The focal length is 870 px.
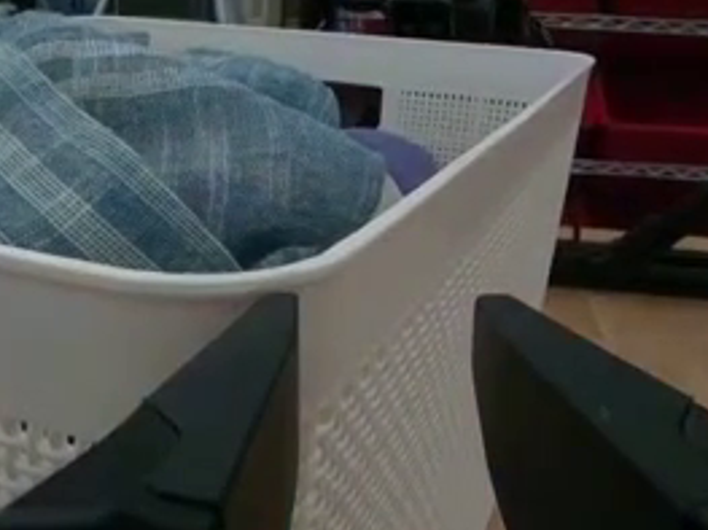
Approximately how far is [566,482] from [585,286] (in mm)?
685

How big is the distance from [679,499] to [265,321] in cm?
4.7

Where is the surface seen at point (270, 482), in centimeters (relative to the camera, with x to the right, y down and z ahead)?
(-0.8, 1.9, 8.0)

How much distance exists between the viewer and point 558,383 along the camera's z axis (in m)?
0.083

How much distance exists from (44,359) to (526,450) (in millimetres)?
73

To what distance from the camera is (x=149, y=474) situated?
6.4 centimetres

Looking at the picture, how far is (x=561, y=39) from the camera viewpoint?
6.937ft

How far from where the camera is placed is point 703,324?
685 millimetres

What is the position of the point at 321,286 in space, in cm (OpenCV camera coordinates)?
(-0.5, 0.3, 12.7)

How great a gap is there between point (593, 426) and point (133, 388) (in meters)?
0.071

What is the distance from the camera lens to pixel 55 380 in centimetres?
12.9

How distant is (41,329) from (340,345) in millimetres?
45

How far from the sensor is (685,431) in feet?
0.237

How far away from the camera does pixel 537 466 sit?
9.1 cm

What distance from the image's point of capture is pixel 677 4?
1.995 m

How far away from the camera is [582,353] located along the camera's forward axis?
0.089 metres

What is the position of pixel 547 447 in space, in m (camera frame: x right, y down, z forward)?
(0.019, 0.017, 0.087)
